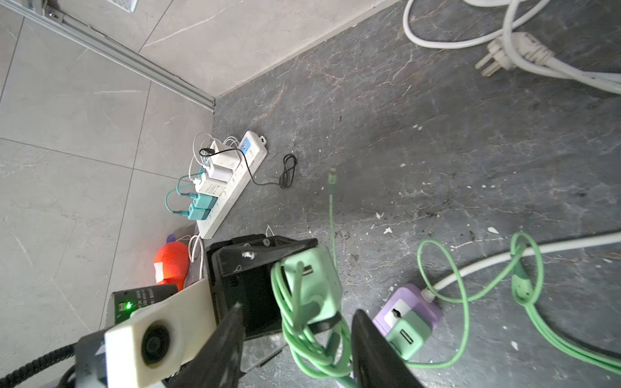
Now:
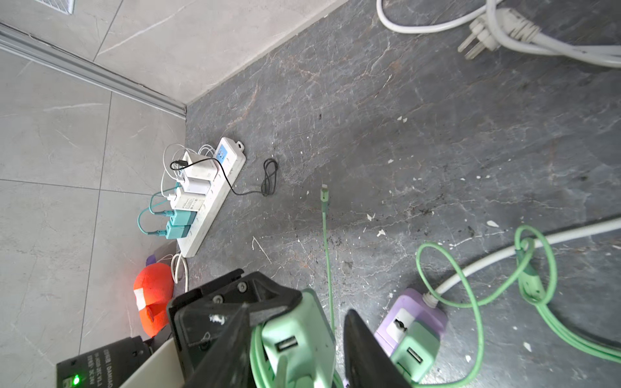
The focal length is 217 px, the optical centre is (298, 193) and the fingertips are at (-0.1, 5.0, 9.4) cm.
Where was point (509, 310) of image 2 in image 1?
[500, 311]
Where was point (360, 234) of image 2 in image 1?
[368, 231]
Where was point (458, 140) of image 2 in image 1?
[468, 151]
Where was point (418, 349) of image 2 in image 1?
[410, 331]
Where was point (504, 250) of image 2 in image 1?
[500, 255]
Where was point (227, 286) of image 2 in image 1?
[254, 240]
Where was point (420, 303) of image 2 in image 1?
[418, 296]
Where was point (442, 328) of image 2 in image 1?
[436, 320]
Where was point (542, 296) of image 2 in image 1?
[530, 297]
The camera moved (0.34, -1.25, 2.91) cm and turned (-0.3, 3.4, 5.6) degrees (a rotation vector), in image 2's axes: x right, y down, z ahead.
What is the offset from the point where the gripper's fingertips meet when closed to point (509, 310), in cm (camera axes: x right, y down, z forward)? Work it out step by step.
In image 1: (500, 311)
Lens distortion: small
Without the rotation = (500, 311) rotated by (0.3, -3.4, -5.6) degrees = (486, 285)
Shift in y = 285 - 310 = -25 px
Pixels from centre = 285 - 193 = 92 px
Depth = (focal length * move down - pixels from centre * move ahead) / shift = (217 * (-1.25) - 92 * 2.91) / (-25) = (-271.25 - 267.72) / (-25) = -538.97 / (-25) = 21.6 cm
Right of the camera ≈ 21.1 cm
Down from the camera ≈ 10.9 cm
From the fingertips = (right, down, depth) - fingertips = (21.1, 10.9, 21.6) - (-0.1, 5.0, 9.4) = (21.2, 5.9, 12.2) cm
Between the fingers? no
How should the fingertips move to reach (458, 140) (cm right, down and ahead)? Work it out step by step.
In image 1: (468, 151)
Lens distortion: small
Without the rotation = (468, 151) rotated by (0.3, -3.4, -5.6) degrees = (444, 137)
Shift in x = 444 - 458 = -14 px
Pixels from centre = 444 - 298 = 146 px
Depth = (focal length * move right - pixels from centre * move ahead) / shift = (217 * 0.34 - 146 * 2.91) / (-14) = (73.78 - 424.86) / (-14) = -351.08 / (-14) = 25.1 cm
Right of the camera ≈ 18.6 cm
Down from the camera ≈ -5.7 cm
From the fingertips = (right, down, depth) - fingertips = (18.6, -5.7, 25.1) - (-0.1, 5.0, 9.4) = (18.7, -10.7, 15.7) cm
Between the fingers? no
